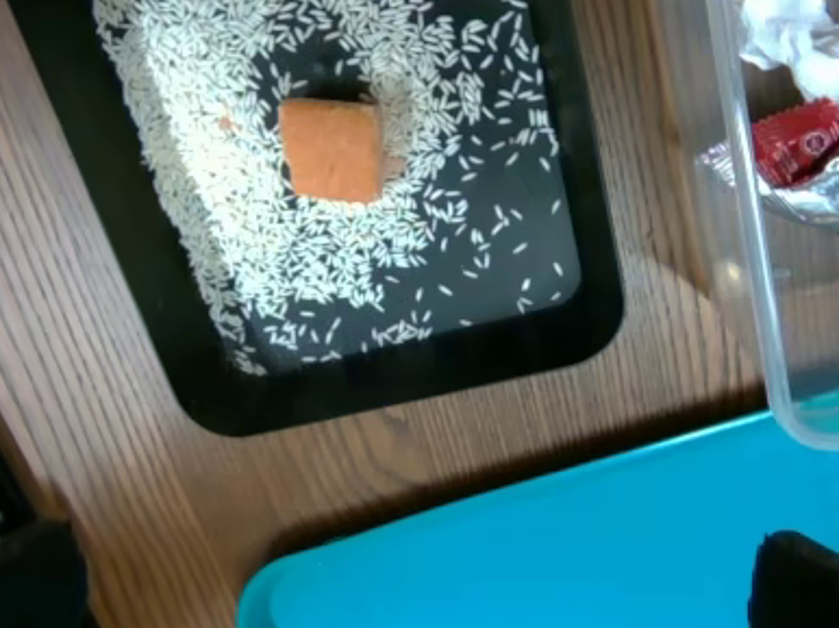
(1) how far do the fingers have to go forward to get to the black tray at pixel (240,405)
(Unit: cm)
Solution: Approximately 19.2 cm
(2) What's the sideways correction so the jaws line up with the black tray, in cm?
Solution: Left by 7.9 cm
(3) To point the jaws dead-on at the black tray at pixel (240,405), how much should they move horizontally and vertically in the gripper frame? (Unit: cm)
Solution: Left by 7.9 cm, then down by 10.5 cm
